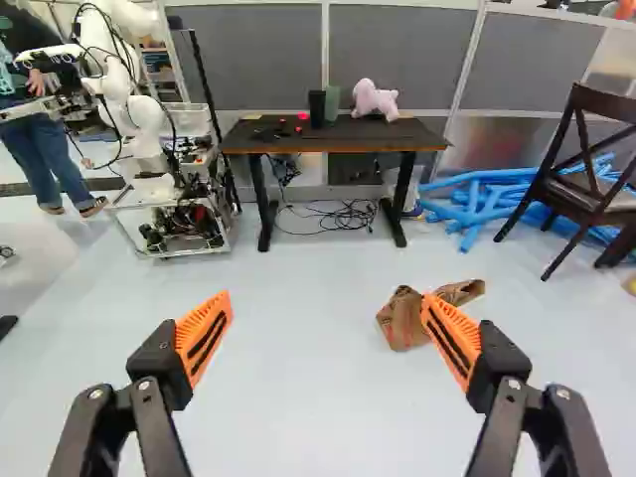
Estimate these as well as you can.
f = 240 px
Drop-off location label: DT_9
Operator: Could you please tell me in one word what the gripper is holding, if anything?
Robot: Nothing
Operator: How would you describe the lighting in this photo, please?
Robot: Bright and fairly even
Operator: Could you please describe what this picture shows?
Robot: Two orange-tipped gripper fingers reach over a pale floor with a crumpled brown bag on it, while a dark-topped table, a white robot arm, a person, blue tubes and a dark wooden chair are seen beyond.
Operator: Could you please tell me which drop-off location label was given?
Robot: The drop-off location label is DT_9.
Operator: Give the depth of the pink plush toy at 376,99 relative to the camera. [centimetres] Round it. Say it as you would aloud.
Robot: One hundred thirty-three centimetres
